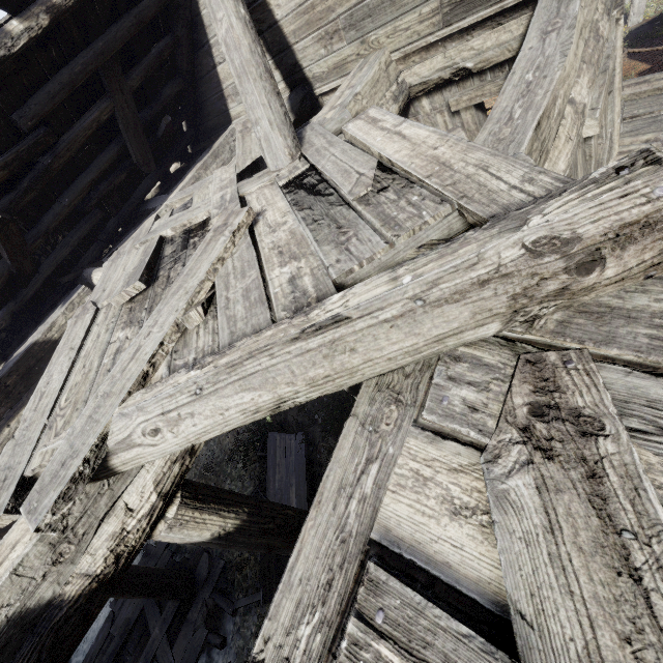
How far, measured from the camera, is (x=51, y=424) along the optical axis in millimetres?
2449

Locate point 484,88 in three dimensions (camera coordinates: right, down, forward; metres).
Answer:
(2.24, -3.56, 4.86)

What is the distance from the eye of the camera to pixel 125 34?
5.08 metres

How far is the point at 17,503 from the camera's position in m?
2.07

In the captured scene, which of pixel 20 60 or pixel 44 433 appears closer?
pixel 44 433

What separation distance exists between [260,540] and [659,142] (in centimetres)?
816

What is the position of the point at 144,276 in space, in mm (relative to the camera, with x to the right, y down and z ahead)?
(-1881, -557, 3334)

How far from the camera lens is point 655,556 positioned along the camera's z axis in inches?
36.4

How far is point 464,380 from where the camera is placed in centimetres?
141

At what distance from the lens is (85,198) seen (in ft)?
20.3

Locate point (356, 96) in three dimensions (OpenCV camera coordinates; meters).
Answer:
(0.35, -3.22, 4.54)

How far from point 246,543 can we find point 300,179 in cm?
398

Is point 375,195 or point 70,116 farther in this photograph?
point 70,116

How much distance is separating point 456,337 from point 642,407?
0.66m

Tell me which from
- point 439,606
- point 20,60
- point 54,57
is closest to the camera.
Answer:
point 439,606

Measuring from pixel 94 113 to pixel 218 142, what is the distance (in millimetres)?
2400

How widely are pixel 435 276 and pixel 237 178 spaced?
3.96 meters

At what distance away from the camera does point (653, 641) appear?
84 cm

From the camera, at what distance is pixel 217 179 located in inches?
186

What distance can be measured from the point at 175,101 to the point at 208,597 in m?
11.6

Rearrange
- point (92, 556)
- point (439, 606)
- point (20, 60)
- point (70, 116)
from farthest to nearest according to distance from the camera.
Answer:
point (70, 116) → point (20, 60) → point (92, 556) → point (439, 606)

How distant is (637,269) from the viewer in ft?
3.73

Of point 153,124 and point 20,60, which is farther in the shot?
point 153,124
